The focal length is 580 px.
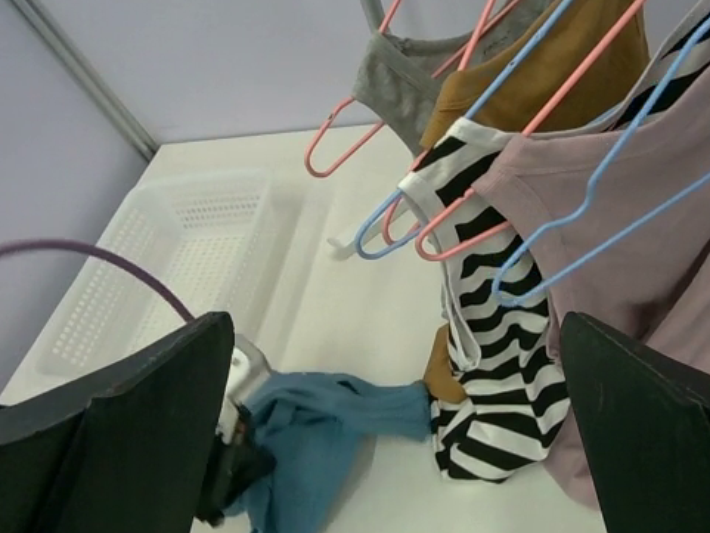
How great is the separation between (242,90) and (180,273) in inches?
13.30

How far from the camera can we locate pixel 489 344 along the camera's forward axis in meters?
0.484

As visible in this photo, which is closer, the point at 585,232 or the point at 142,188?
the point at 585,232

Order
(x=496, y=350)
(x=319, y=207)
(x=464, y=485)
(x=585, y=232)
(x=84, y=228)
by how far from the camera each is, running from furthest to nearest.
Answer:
(x=84, y=228) > (x=319, y=207) > (x=464, y=485) > (x=496, y=350) > (x=585, y=232)

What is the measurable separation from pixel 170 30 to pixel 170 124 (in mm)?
234

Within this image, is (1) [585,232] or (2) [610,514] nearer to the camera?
(2) [610,514]

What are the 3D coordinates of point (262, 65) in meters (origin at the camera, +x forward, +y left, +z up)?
(0.951, 0.152, 0.330)

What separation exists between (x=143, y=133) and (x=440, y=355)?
0.814m

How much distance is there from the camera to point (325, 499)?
0.598 m

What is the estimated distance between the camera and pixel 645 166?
34.1 cm

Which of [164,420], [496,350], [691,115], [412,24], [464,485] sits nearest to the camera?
[164,420]

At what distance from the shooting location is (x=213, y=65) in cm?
98.0

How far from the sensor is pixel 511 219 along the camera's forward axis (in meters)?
0.359

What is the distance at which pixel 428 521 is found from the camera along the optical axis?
1.879 feet

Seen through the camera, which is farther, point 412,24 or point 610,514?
point 412,24

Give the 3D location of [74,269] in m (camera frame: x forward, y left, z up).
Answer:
(1.077, 0.502, -0.004)

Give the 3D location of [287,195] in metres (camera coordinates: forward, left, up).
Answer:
(0.951, 0.109, 0.116)

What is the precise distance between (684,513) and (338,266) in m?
0.738

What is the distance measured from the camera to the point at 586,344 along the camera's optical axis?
12.5 cm

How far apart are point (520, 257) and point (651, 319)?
205 mm

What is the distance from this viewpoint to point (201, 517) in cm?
48.8

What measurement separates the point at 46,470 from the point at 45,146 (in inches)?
42.80

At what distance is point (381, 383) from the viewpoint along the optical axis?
0.683 m
